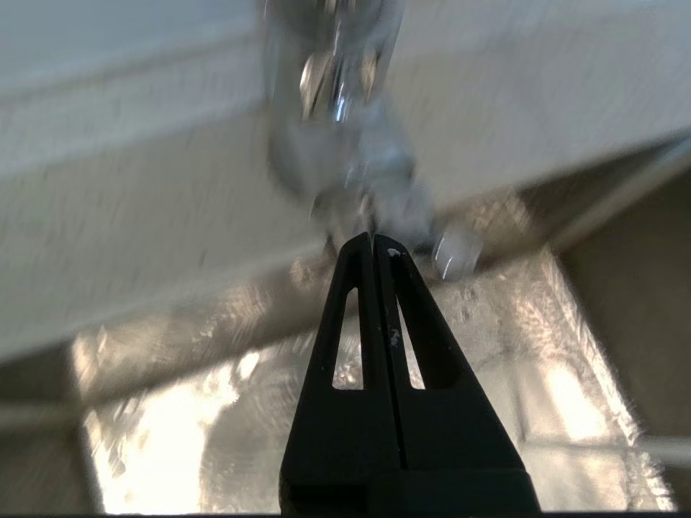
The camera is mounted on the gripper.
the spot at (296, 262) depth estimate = 23 cm
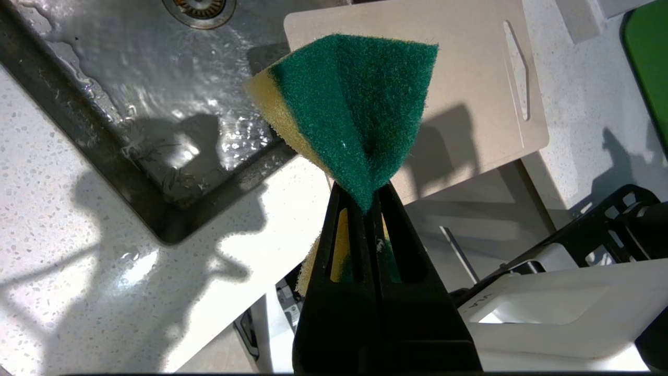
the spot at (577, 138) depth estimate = 56 cm
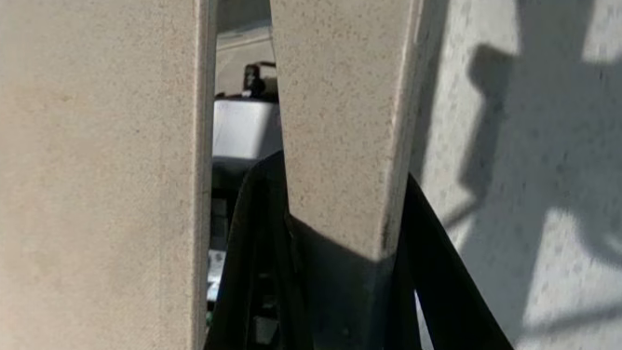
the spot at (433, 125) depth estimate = 28 cm
